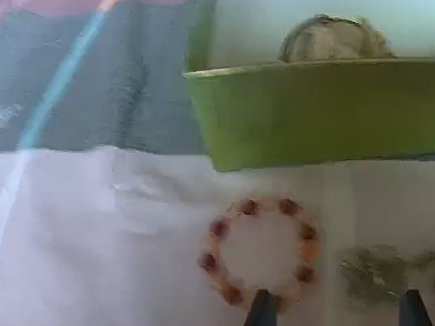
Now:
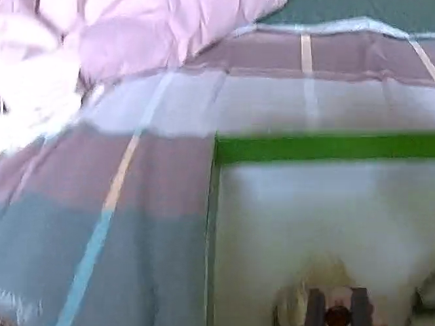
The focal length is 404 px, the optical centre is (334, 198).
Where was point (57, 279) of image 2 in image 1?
[39, 78]
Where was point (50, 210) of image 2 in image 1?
[40, 22]
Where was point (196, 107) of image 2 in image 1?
out of view
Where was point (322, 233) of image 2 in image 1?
[340, 6]
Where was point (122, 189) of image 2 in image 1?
out of view
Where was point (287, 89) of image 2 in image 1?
out of view
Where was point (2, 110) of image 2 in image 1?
out of view
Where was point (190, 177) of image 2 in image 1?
out of view
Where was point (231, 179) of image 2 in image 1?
out of view
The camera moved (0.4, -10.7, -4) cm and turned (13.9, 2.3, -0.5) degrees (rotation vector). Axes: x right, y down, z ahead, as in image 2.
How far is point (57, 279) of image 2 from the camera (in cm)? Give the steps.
Match in image 1: (39, 78)
Lens distortion: too large to triangulate
Depth ~ 28.8 cm
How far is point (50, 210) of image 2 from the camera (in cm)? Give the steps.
Match in image 1: (40, 22)
Lens distortion: too large to triangulate
Depth ~ 33.0 cm
